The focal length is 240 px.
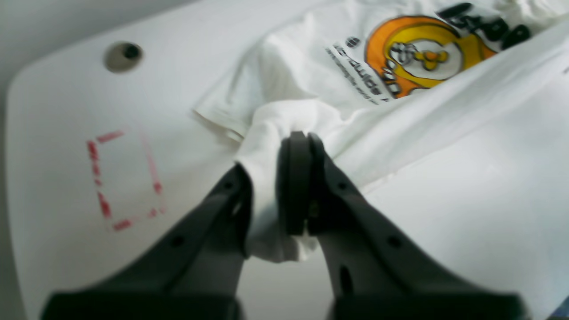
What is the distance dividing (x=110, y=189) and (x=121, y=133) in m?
0.09

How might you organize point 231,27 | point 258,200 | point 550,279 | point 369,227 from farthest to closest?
point 231,27 → point 550,279 → point 258,200 → point 369,227

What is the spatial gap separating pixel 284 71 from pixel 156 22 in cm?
26.9

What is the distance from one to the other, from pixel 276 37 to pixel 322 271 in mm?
375

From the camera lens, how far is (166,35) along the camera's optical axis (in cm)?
43.4

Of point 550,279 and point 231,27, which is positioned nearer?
point 550,279

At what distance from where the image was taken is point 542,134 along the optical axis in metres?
0.34

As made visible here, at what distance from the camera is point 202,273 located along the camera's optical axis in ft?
0.20

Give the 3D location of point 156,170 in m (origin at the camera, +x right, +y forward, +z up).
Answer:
(-0.196, 0.355, -0.012)

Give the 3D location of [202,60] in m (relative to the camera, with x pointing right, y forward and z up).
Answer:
(-0.149, 0.412, 0.175)

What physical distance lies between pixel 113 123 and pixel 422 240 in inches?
19.00

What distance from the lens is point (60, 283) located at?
1.016 ft

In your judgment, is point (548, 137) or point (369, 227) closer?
point (369, 227)

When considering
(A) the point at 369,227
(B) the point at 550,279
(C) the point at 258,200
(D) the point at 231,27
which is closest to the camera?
(A) the point at 369,227

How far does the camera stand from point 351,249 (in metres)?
0.07

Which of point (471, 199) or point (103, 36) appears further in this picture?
point (103, 36)

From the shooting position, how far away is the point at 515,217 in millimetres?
309

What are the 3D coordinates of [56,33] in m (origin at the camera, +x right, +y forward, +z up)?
(-0.449, 0.455, 0.249)

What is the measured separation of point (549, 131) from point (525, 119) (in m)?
0.03

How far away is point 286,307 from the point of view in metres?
0.29

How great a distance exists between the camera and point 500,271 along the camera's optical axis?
289 millimetres

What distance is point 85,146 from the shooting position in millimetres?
372

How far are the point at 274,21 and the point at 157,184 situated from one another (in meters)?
0.34
